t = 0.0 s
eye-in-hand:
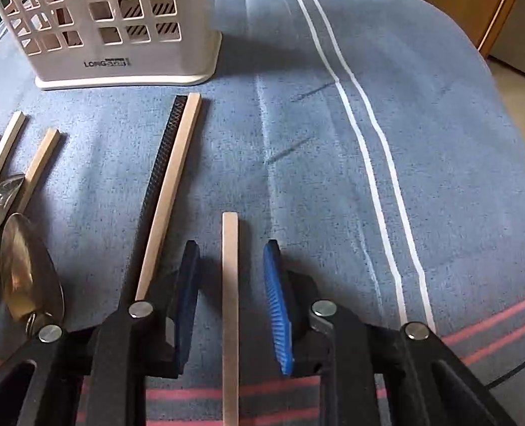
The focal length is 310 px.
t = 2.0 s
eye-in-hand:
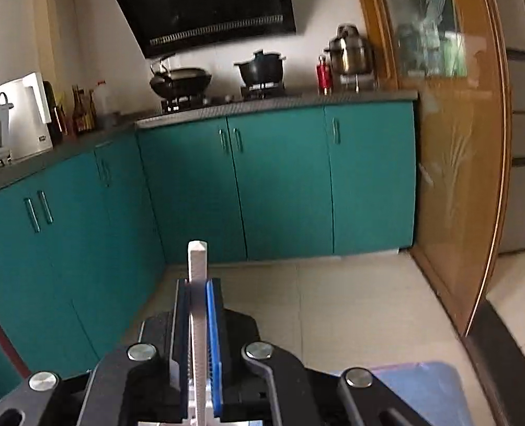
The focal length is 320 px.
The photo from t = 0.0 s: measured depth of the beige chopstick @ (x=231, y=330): 0.118 m
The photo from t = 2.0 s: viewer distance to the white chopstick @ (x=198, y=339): 0.118 m
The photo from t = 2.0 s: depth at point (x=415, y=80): 1.272 m
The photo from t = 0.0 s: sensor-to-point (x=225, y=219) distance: 0.137 m
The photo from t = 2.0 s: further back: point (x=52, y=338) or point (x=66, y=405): point (x=52, y=338)
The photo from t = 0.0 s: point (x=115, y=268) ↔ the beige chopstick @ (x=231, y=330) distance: 0.057 m
